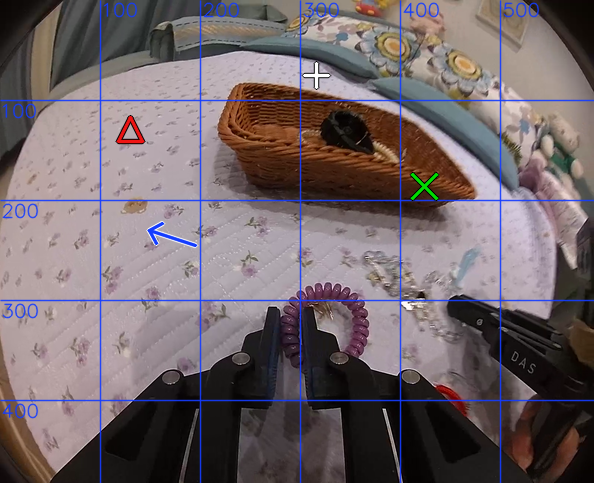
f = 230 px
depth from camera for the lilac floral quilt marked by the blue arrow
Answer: 14.2 cm
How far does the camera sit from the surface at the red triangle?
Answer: 22.0 cm
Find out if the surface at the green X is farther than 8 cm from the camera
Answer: Yes
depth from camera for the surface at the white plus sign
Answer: 59.8 cm
